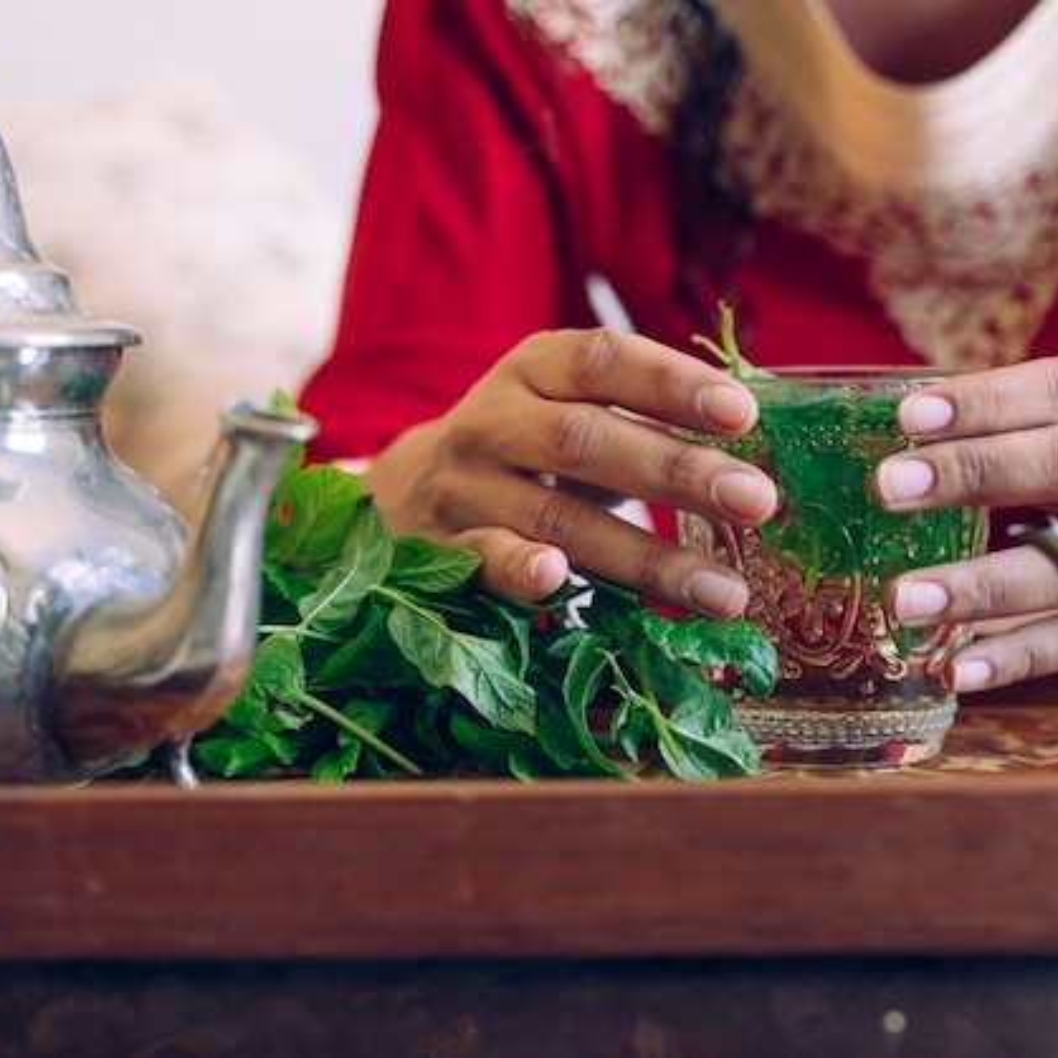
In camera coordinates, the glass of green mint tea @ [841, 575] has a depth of 80.3cm.
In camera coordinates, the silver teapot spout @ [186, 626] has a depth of 66.1cm.
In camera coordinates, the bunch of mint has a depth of 76.5cm.
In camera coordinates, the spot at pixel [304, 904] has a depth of 65.2cm.
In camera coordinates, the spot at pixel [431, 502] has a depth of 96.1cm.
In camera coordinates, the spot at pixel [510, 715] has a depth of 76.6cm.
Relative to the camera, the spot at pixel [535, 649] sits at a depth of 80.4cm.
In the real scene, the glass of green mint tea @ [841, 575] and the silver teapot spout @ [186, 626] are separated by 19.9cm, point to point.
